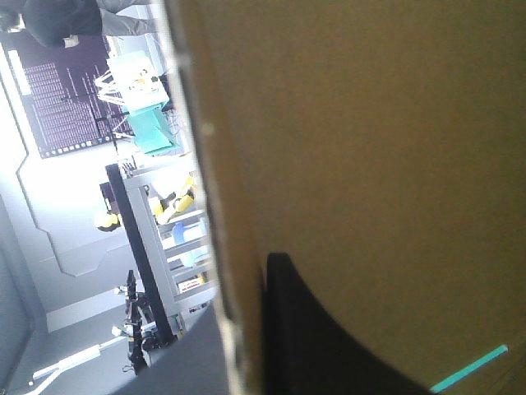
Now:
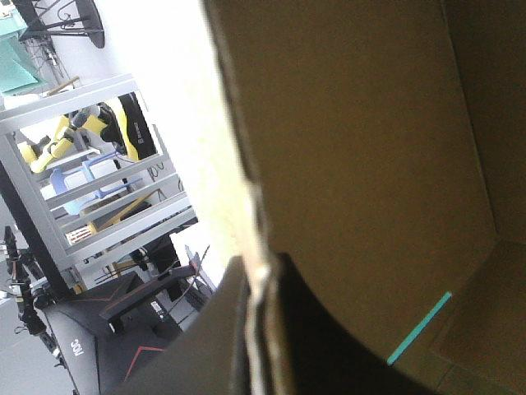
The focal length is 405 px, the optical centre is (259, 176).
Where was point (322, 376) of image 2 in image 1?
on the gripper
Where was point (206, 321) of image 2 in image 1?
on the gripper
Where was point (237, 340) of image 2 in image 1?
on the gripper
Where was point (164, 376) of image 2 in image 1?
on the gripper
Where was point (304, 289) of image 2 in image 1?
on the gripper
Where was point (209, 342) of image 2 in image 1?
on the gripper
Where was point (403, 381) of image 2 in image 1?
on the gripper
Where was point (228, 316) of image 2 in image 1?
on the gripper
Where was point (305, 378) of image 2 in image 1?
on the gripper
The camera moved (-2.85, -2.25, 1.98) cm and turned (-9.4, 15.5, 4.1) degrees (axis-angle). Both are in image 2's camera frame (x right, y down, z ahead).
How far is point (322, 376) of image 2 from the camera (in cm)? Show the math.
In image 1: it moves with the camera, so can't triangulate
Estimated depth: about 6.2 cm
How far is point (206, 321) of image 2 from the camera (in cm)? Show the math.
In image 1: it moves with the camera, so can't triangulate
Estimated depth: about 8.1 cm
